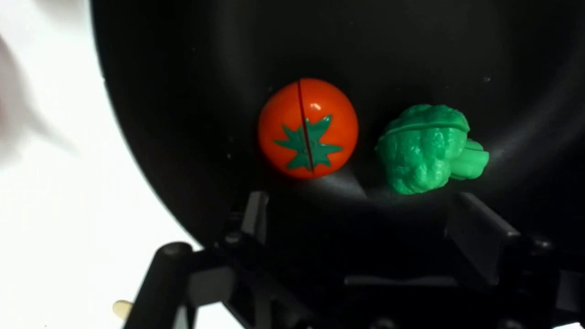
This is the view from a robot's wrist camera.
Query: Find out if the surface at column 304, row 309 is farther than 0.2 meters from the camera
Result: No.
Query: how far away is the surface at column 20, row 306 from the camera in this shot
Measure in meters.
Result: Looks like 0.368 meters.
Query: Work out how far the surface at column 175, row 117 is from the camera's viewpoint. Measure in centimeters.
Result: It's about 16.7 centimeters away.
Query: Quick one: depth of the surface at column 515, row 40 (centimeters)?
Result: I'd estimate 19.0 centimeters.
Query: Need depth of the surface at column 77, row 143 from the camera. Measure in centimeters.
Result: Roughly 25.7 centimeters from the viewpoint.
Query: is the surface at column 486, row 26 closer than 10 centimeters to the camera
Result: No.
